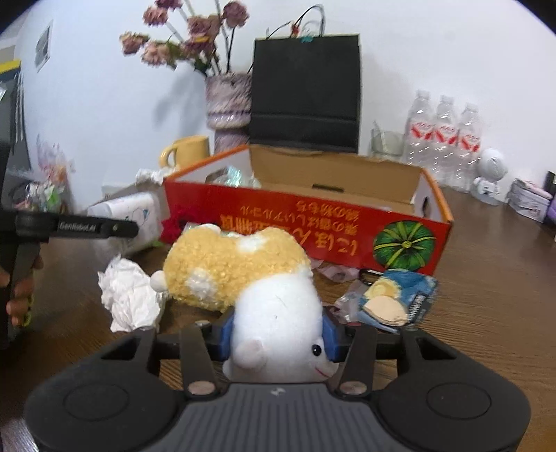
What is the distance between the camera and the blue snack bag at (x=396, y=299)? Report lengths in cm.
18.9

Measure the blue snack bag at (x=396, y=299) to the box at (x=313, y=216), straight line. Report lengths in cm.
10.9

From the camera, how far is the box at (x=313, y=216)? Report lengths in cm.
24.4

Guess how far the spot at pixel (x=333, y=171) is from the lens. Report lengths in cm.
43.6

Order the spot at pixel (x=384, y=217) and the spot at pixel (x=419, y=59) by distance to the camera: which is closest?
spot at pixel (x=384, y=217)

depth of the spot at pixel (x=326, y=115)
Report lengths in cm.
50.1

which is deeper the spot at pixel (x=204, y=329) or the spot at pixel (x=441, y=156)
spot at pixel (x=441, y=156)

How far away does the spot at pixel (x=302, y=126) sit from the point where this was shot? Report lengths in cm.
53.2

